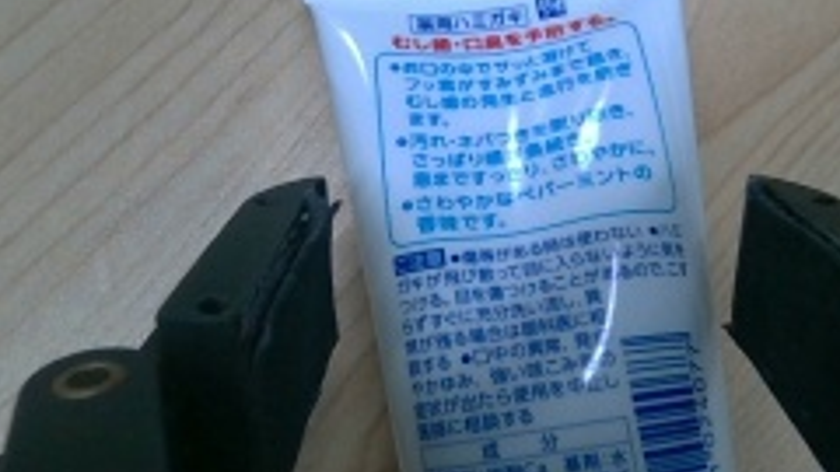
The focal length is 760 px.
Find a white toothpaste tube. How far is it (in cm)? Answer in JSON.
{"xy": [502, 50], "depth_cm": 12.1}
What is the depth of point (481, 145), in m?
0.116
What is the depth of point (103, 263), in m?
0.125
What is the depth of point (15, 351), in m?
0.123
